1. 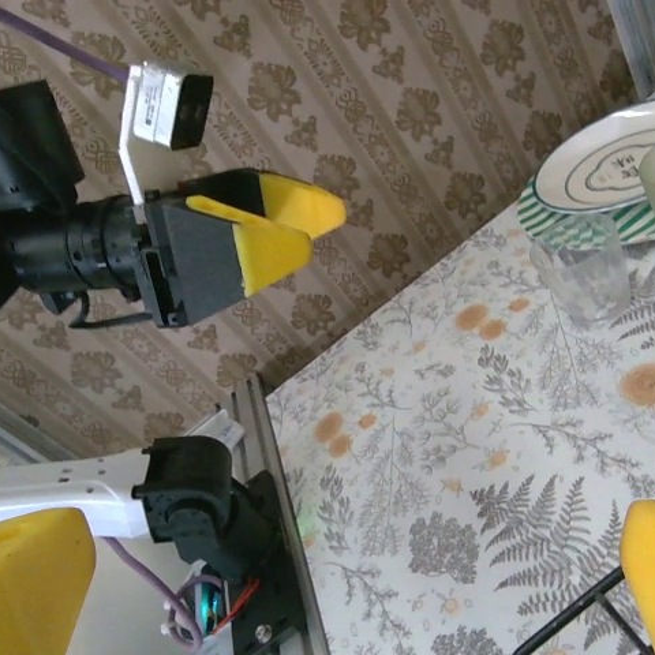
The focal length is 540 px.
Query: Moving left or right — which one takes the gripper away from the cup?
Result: Left.
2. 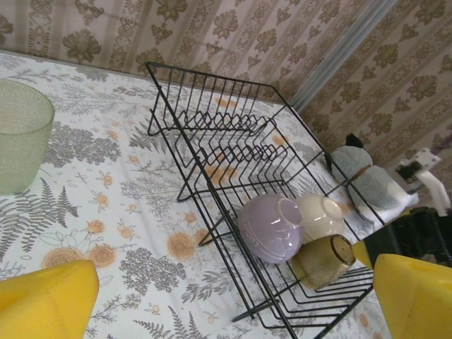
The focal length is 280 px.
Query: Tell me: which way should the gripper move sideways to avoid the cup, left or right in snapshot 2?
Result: Left.
